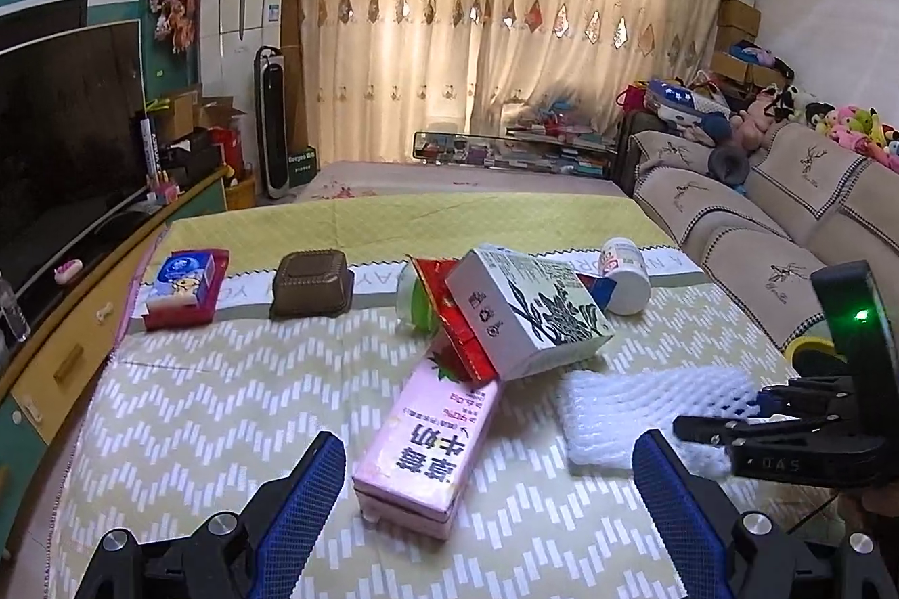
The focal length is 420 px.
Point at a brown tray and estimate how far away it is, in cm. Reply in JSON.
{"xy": [311, 285], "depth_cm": 30.7}
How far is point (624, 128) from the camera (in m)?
2.34
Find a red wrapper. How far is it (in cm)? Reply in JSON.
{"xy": [454, 318], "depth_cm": 23.5}
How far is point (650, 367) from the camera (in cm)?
31.3
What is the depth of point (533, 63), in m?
2.38
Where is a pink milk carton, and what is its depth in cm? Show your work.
Pixel: (426, 453)
Edge pixels: (380, 430), (473, 464)
Span in the image = √((473 - 380)² + (464 - 430)²) = 99 px
Real span ≈ 4.9 cm
Distance from the camera = focal length × real span / span in the image = 420 × 4.9 / 99 = 20.8 cm
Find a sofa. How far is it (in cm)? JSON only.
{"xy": [791, 223], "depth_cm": 152.9}
